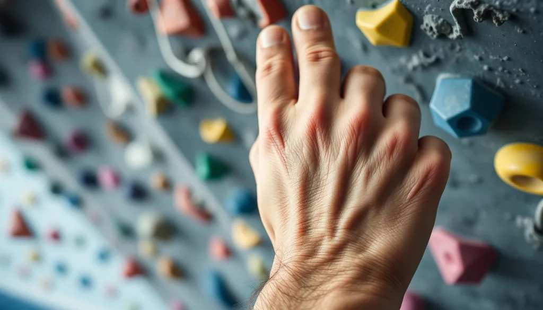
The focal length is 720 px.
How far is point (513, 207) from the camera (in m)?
1.351
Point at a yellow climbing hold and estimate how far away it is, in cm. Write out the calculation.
Position in the image: (152, 96)
Opposite edges: (141, 77), (161, 112)
Size in the image = √((161 − 141)² + (112 − 77)²) = 40 px
True size ≈ 9.6 cm
Distance = focal length × true size / size in the image = 720 × 9.6 / 40 = 172.8 cm
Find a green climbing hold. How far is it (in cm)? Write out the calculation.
Position in the image: (174, 88)
Opposite edges: (155, 72), (191, 103)
Size in the image = √((191 − 155)² + (103 − 72)²) = 48 px
True size ≈ 11.1 cm
Distance = focal length × true size / size in the image = 720 × 11.1 / 48 = 166.5 cm
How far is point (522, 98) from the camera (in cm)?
122.6
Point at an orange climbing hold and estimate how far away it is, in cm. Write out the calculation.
Position in the image: (189, 204)
Opposite edges: (175, 189), (206, 222)
Size in the image = √((206 − 175)² + (222 − 189)²) = 45 px
True size ≈ 12.1 cm
Distance = focal length × true size / size in the image = 720 × 12.1 / 45 = 193.6 cm
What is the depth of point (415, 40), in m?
1.274
